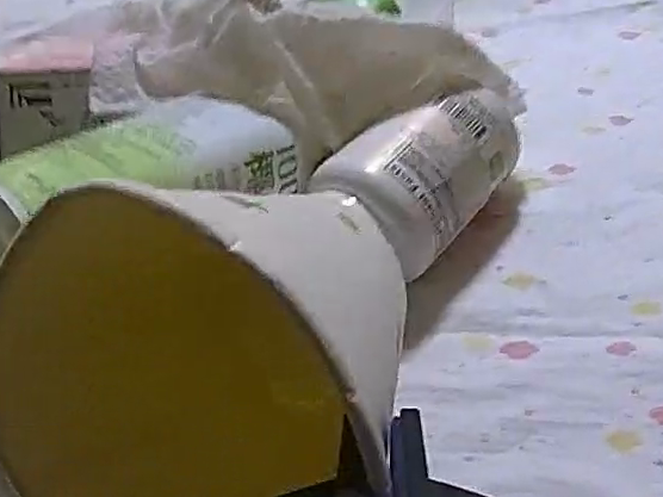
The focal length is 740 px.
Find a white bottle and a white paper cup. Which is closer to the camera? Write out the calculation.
White bottle: at (426, 176), depth ≈ 22.0 cm
White paper cup: at (191, 355), depth ≈ 13.5 cm
Depths: 13.5 < 22.0
Closer: white paper cup
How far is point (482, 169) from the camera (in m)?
0.23
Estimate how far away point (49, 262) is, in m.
0.12
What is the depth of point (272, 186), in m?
0.21
